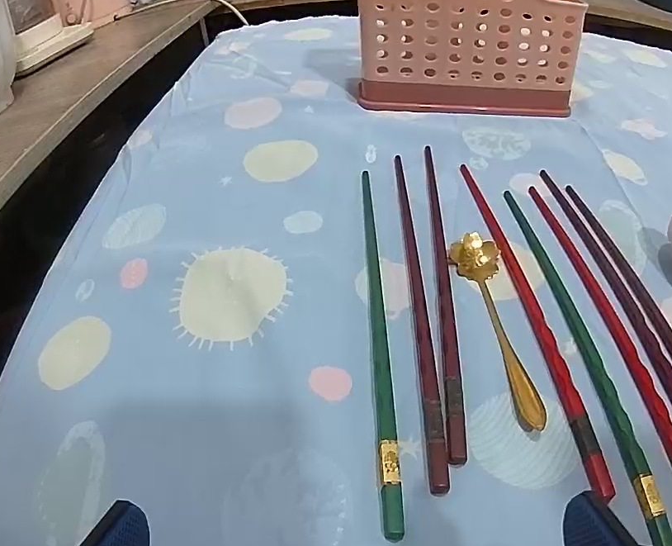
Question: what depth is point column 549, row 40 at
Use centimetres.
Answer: 35.8 cm

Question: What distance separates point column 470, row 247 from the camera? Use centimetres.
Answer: 26.2 cm

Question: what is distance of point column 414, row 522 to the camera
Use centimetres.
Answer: 17.1 cm

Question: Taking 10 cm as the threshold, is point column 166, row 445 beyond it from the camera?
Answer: yes

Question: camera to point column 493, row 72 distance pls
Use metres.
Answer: 0.379 m

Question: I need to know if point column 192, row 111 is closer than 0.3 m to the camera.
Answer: no

